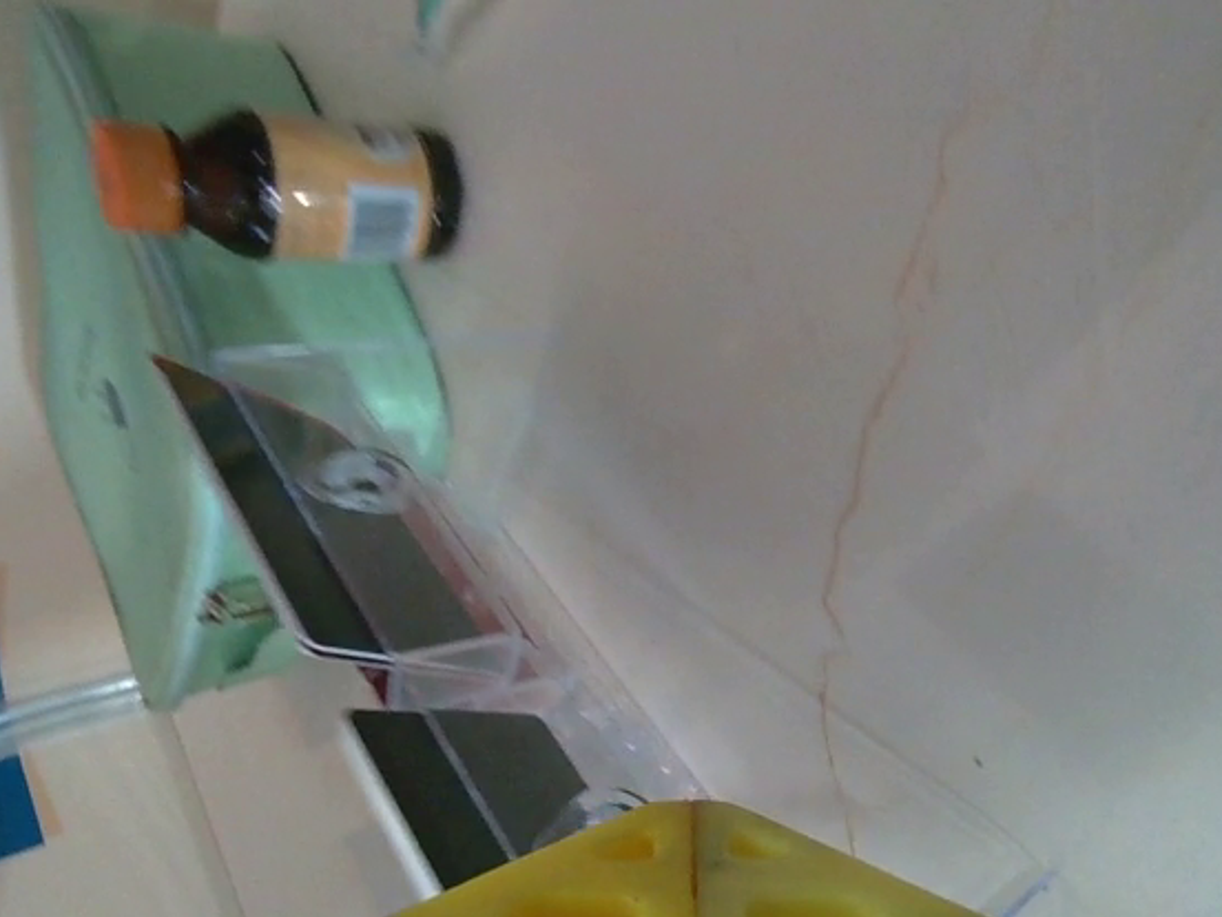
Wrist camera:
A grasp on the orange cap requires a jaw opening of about 2.3 centimeters.
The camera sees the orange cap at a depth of 23.4 centimeters.
